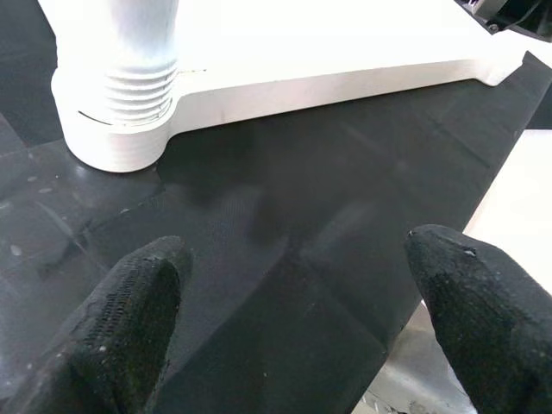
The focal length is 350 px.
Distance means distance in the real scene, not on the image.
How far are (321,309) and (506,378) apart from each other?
4.46 inches

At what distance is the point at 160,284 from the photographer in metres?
0.078

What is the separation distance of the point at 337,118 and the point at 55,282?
20.3 cm

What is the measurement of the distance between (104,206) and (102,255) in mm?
25

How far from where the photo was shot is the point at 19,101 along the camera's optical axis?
0.171 meters

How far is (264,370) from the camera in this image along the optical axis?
0.147m

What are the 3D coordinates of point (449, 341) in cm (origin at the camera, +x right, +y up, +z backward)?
(3.8, -3.0, -7.8)

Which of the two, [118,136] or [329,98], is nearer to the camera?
[118,136]

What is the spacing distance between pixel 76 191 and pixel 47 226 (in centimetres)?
2.1

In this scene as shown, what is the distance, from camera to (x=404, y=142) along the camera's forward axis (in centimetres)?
27.9

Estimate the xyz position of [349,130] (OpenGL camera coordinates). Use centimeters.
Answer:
(5.1, 5.7, -25.7)

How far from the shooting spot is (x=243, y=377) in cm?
14.2

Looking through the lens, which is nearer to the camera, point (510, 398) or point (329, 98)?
point (510, 398)

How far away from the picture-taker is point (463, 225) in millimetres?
259

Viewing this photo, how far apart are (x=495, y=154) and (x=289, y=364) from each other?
11.46 inches

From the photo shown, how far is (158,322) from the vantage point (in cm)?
7.7

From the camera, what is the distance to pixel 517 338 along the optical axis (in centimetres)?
6.1

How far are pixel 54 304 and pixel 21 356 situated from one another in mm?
19

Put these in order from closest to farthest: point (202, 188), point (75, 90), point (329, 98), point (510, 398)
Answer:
point (510, 398), point (75, 90), point (202, 188), point (329, 98)

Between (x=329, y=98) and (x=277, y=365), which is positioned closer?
(x=277, y=365)

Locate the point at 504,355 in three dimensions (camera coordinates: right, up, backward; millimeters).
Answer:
(41, -27, -63)

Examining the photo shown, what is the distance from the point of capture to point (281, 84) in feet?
0.704

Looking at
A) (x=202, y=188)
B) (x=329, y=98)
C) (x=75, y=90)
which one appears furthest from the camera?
(x=329, y=98)
